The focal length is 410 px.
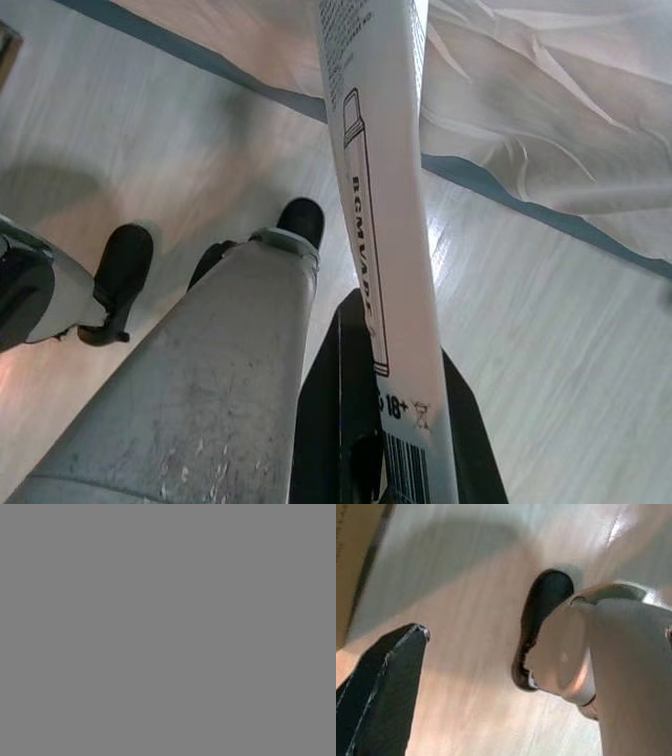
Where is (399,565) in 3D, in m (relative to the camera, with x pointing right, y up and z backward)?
(-0.153, 0.095, -0.595)

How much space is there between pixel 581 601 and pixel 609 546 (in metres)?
0.298

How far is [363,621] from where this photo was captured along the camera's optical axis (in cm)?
62.1

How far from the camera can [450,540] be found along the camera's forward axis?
58.1 cm

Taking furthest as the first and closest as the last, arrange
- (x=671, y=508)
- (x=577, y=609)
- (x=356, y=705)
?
(x=671, y=508)
(x=577, y=609)
(x=356, y=705)

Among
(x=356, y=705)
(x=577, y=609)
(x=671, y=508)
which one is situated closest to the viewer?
(x=356, y=705)

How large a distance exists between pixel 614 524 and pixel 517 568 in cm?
15.4

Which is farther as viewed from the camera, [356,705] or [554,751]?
[554,751]

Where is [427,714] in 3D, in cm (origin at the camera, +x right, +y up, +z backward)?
(-12.0, -13.2, -65.7)

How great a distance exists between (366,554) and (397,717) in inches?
21.27

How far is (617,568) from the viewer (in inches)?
23.10

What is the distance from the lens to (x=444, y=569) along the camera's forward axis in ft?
1.945

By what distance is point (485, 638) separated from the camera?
0.620 metres

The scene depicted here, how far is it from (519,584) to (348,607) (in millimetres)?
247

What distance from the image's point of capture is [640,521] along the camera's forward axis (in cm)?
56.8

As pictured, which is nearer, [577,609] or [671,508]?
[577,609]

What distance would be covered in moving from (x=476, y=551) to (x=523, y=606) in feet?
0.353

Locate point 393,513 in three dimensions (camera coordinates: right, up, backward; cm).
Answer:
(-15.7, 16.6, -57.1)

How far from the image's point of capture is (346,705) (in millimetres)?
77

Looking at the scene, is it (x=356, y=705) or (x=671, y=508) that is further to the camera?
(x=671, y=508)

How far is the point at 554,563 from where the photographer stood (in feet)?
1.938

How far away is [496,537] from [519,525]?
37mm

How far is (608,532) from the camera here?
0.573 metres
